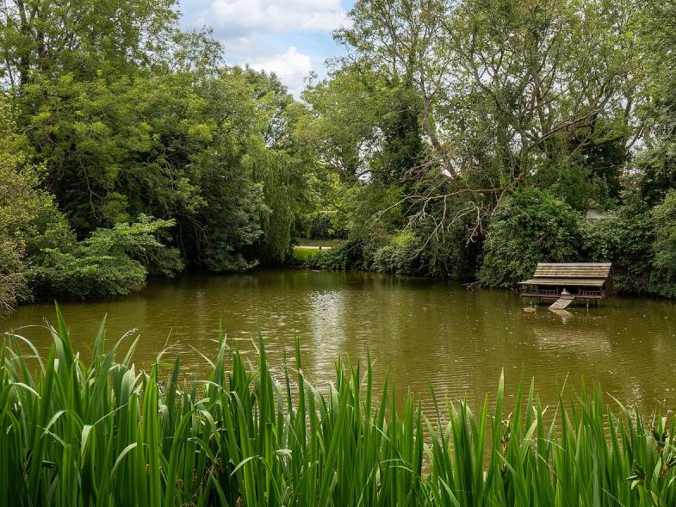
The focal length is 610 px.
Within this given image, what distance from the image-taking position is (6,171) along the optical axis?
1204 cm

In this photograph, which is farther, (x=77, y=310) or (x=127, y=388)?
(x=77, y=310)

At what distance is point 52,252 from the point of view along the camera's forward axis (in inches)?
598

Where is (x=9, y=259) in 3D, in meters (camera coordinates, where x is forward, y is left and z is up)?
(12.04, 6.34, -0.11)

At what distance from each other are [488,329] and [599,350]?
2513 millimetres

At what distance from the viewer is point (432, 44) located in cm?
2007

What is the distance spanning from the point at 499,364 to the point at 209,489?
23.3ft

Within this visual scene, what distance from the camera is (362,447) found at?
199 cm

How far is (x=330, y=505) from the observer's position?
77.0 inches

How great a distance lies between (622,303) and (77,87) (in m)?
16.1

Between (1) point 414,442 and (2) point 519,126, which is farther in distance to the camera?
(2) point 519,126

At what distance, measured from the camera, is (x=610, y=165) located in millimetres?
20648

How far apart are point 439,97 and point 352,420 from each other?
65.0 feet

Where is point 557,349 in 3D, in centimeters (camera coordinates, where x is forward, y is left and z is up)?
(971, -354, -155)

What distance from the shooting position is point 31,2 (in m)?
18.9

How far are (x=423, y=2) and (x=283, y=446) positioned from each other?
18.7m

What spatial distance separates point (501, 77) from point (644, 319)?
9.51 meters

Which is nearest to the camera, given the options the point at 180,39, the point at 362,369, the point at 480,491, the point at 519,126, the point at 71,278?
the point at 480,491

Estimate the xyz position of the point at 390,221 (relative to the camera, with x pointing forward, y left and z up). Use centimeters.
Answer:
(2290, -199, 121)

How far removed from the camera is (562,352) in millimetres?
9498

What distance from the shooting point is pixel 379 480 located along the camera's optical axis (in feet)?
6.83

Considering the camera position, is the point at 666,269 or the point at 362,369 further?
the point at 666,269

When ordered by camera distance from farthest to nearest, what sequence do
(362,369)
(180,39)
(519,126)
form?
(180,39) → (519,126) → (362,369)
